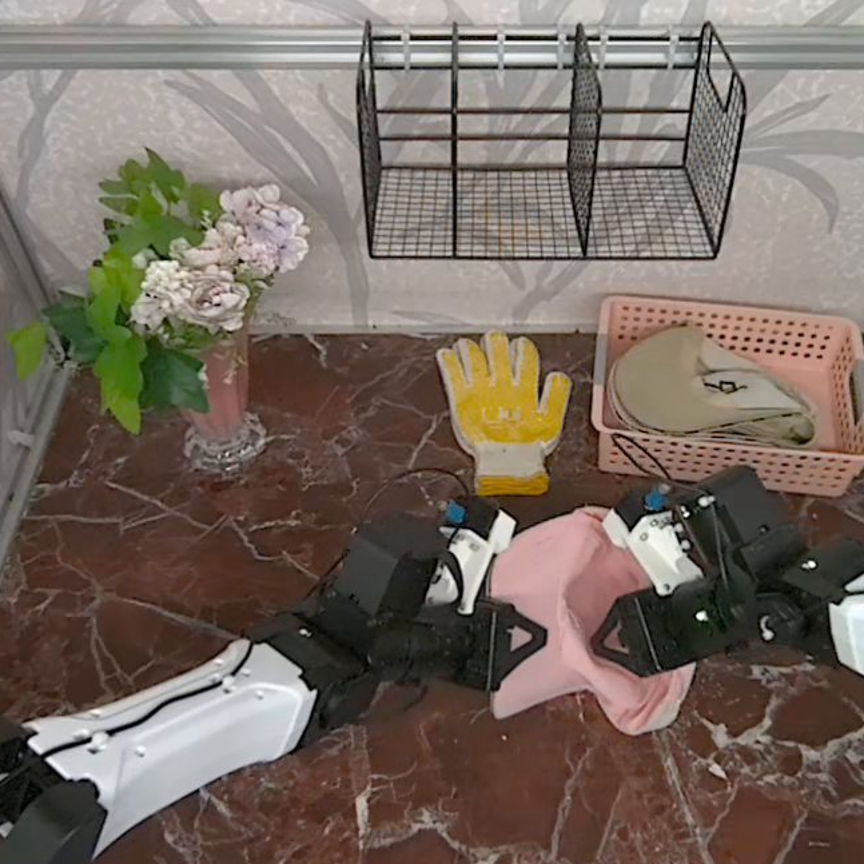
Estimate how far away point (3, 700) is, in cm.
93.3
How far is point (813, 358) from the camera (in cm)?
117.4
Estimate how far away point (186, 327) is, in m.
0.88
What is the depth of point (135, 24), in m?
0.96
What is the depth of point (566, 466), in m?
1.10
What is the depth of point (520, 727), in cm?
91.2
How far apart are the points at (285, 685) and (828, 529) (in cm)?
67.9
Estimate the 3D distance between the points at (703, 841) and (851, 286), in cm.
71.1
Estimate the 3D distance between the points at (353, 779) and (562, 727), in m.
0.20
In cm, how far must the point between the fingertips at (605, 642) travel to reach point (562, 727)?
10.3
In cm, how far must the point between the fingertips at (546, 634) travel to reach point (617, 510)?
12.2
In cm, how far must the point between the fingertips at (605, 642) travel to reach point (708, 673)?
14.2
